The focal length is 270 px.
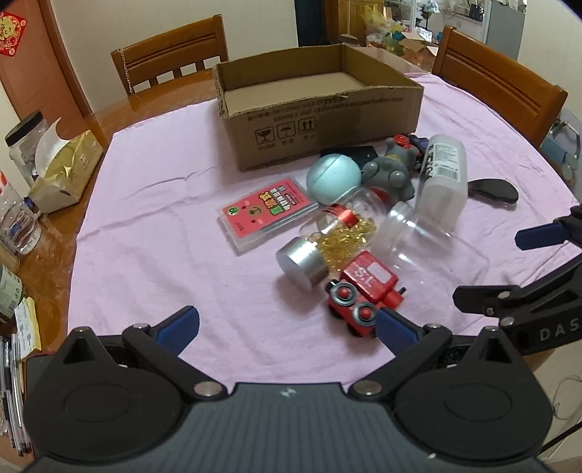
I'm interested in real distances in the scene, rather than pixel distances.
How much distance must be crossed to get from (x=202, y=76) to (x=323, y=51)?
30.4 cm

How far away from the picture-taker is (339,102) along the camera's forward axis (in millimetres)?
259

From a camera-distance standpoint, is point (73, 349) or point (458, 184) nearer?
point (73, 349)

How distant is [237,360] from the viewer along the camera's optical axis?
0.186 meters

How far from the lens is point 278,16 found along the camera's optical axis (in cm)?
151.1

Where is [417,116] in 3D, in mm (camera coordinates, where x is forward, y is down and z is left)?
(299, -168, -169)

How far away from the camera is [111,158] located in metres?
0.368

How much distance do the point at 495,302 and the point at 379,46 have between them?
3754 mm

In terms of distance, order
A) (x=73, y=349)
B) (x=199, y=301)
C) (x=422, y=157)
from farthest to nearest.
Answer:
1. (x=422, y=157)
2. (x=199, y=301)
3. (x=73, y=349)

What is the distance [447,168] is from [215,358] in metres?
0.246

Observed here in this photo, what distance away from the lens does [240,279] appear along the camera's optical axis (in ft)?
0.739

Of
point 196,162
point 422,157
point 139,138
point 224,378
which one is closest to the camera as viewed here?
point 224,378

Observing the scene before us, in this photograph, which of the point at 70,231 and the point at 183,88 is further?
the point at 183,88

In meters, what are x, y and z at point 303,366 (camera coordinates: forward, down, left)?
(0.181, 0.087, -0.011)

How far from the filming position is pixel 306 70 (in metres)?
0.433

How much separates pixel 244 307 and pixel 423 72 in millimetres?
641

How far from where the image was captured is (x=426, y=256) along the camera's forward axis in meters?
0.221

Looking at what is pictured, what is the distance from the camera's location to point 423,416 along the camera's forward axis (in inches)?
1.78

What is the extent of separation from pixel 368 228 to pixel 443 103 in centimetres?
36.7

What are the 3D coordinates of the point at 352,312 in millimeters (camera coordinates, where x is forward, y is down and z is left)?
(171, 45, -42)

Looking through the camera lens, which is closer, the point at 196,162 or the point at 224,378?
the point at 224,378

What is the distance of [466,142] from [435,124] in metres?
0.056

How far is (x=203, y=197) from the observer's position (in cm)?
28.5
